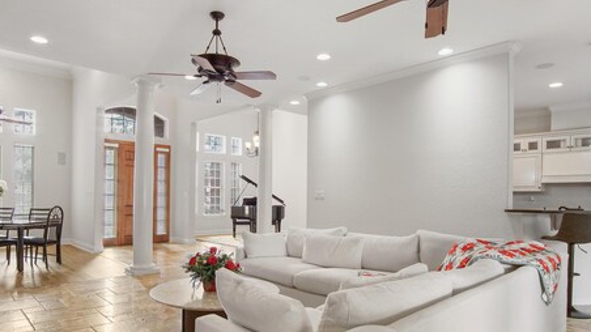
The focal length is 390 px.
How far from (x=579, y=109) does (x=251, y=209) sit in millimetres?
6817

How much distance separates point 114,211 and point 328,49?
6.24 metres

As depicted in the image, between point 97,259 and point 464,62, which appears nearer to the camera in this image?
point 464,62

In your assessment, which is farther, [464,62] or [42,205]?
[42,205]

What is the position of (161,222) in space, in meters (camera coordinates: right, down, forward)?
(-3.21, 1.37, 9.09)

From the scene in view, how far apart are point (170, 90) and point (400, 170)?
153 inches

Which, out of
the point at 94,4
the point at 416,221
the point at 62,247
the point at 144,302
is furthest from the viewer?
the point at 62,247

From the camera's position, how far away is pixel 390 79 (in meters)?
5.60

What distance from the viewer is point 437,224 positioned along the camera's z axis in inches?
198

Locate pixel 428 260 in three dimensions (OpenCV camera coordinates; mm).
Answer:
(1278, 926, 3816)

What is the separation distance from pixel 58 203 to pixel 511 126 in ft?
28.4

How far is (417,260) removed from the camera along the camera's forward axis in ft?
12.9

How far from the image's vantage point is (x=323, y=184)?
6.31 meters

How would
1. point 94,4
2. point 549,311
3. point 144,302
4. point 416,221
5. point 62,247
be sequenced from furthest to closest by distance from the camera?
point 62,247, point 416,221, point 144,302, point 94,4, point 549,311

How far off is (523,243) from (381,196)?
2.49 meters

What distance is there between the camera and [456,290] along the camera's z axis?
2.03 meters

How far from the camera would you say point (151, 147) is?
19.3 ft

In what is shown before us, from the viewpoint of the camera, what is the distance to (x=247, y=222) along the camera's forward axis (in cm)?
957

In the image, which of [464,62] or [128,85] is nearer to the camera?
[464,62]

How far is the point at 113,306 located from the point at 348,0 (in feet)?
12.6

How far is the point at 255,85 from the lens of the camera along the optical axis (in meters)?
6.18

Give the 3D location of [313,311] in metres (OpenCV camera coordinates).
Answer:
(0.11, 0.92, 2.40)

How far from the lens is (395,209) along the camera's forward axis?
544cm
